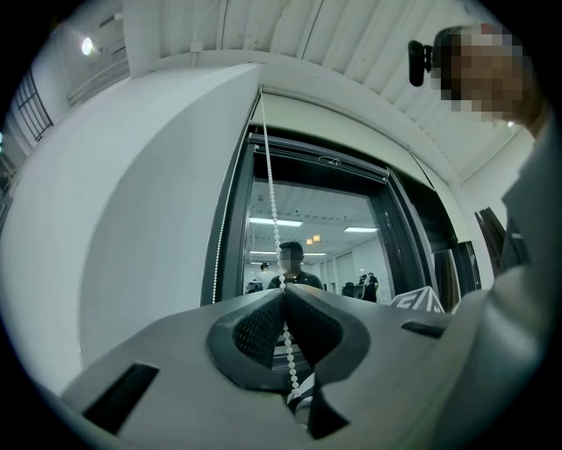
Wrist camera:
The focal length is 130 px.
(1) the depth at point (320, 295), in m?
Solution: 0.082 m
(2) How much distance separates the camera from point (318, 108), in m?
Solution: 0.769 m
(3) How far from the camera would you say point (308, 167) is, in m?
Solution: 0.558 m
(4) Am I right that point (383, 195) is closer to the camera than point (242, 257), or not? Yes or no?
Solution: no
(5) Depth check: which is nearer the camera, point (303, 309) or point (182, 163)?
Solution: point (303, 309)
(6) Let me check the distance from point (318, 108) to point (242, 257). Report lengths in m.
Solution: 1.099 m
